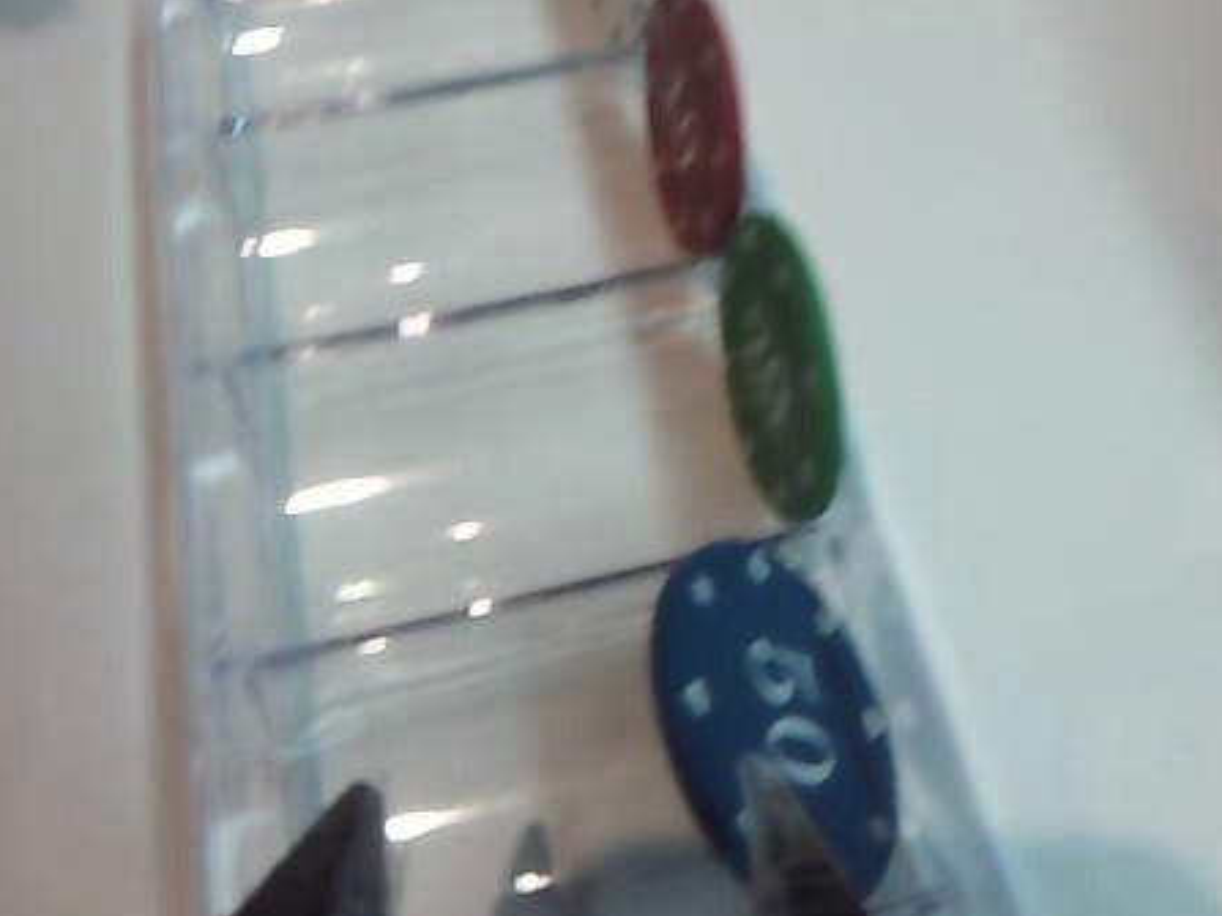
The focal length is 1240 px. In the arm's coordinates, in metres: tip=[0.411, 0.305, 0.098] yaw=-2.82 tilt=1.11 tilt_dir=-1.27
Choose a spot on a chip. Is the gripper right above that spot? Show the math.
Chip: pixel (772, 715)
Where the gripper would land: (586, 876)
Offset right in the image ≈ 0.017 m
Offset up in the image ≈ 0.011 m
Image right, in the arm's axes = (cos(yaw), sin(yaw)) = (cos(-2.82), sin(-2.82)) = (-0.949, -0.316)
Image up, in the arm's axes = (-sin(yaw), cos(yaw)) = (0.316, -0.949)
Move = offset right * image right + offset up * image up = 0.017 * (-0.949, -0.316) + 0.011 * (0.316, -0.949) = (-0.013, -0.016) m
New position = tip + move = (0.411, 0.305) + (-0.013, -0.016) = (0.398, 0.289) m
Distance to move = sqrt((-0.013)^2 + (-0.016)^2) = 0.021 m
Lined up (within 0.02 m)? 0.021 >= 0.02, so no
